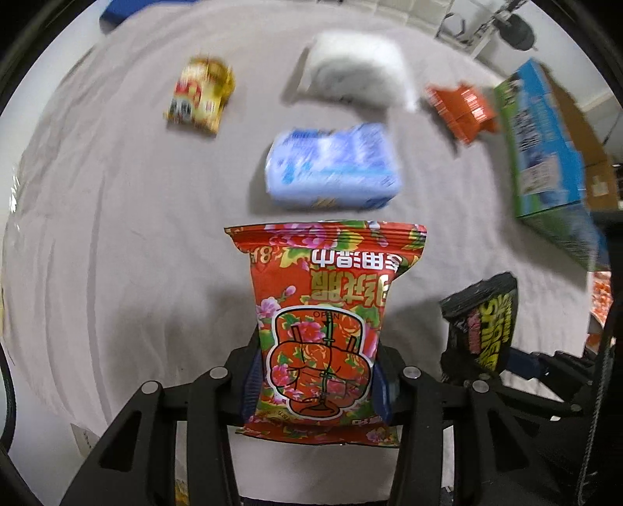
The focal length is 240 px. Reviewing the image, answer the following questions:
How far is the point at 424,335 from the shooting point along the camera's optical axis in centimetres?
17.2

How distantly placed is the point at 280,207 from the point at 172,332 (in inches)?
5.39

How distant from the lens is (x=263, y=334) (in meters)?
0.090

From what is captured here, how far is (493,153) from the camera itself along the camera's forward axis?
0.191 m

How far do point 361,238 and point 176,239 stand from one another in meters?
0.153

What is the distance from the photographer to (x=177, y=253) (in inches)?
6.66

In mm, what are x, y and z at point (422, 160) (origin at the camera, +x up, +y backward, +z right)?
(93, -182, 100)

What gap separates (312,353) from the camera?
0.087 meters

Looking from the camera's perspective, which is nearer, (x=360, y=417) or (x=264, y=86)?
(x=360, y=417)

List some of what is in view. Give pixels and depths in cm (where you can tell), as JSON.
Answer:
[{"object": "white soft pack", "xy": [356, 72], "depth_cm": 14.7}, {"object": "blue-white tissue pack", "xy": [333, 167], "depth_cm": 14.8}, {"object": "orange pack", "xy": [461, 107], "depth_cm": 16.5}, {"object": "red floral snack pack", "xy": [323, 311], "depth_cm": 8.6}, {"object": "black pack", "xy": [485, 323]}, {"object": "green-blue carton", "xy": [553, 156]}]

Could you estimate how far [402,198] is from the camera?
179mm

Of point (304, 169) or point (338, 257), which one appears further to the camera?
point (304, 169)

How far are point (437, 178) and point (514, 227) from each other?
115 mm

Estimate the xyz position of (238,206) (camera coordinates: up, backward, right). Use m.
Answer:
(0.044, -0.171, -0.056)

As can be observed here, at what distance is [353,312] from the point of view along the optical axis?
0.085 metres

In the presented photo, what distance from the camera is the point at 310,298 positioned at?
3.43 inches

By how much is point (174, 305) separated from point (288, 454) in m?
0.180
